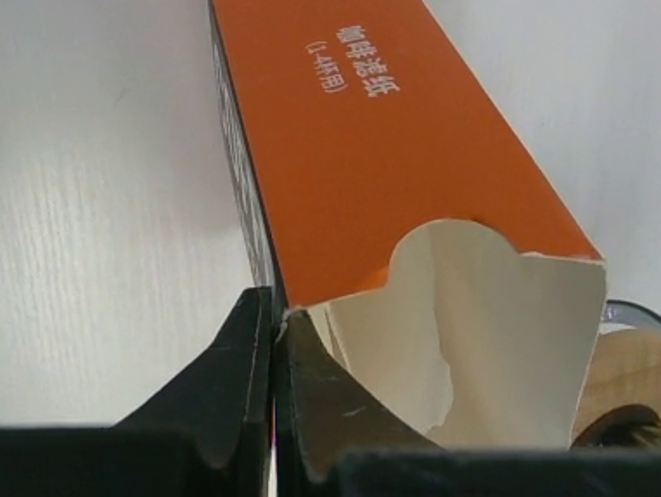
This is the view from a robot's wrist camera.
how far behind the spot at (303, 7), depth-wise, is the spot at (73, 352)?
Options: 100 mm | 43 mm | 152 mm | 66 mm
100 mm

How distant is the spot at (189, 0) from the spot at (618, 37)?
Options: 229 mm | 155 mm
229 mm

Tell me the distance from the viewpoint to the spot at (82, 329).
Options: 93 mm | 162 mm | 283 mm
283 mm

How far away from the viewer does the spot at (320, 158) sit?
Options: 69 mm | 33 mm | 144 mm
144 mm

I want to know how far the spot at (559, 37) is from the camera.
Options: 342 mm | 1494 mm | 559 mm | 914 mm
342 mm

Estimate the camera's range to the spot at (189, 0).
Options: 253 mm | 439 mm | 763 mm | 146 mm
253 mm

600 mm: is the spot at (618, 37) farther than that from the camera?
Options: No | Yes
No

